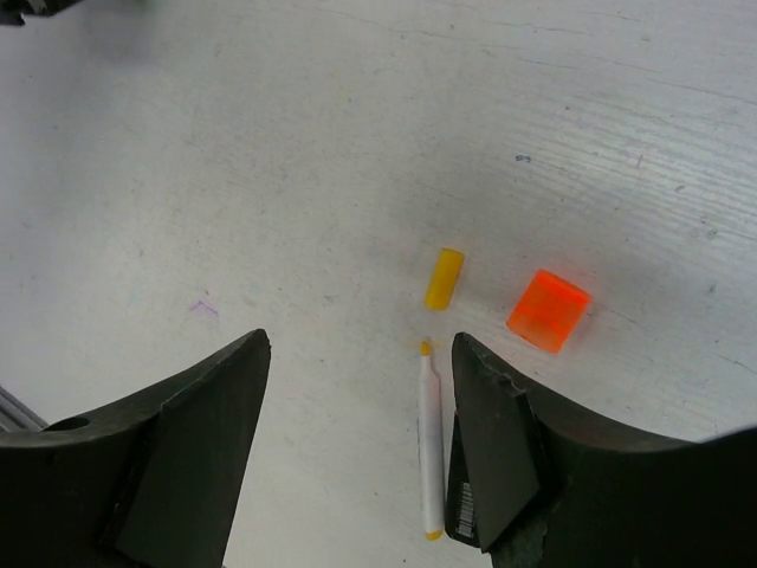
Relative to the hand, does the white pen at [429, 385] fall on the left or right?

Right, no doubt.

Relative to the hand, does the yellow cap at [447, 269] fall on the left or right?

Right, no doubt.

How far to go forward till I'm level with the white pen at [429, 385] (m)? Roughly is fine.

Around 0.04 metres to go.

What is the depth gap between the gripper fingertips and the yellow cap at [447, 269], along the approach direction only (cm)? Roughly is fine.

Approx. 7 centimetres.

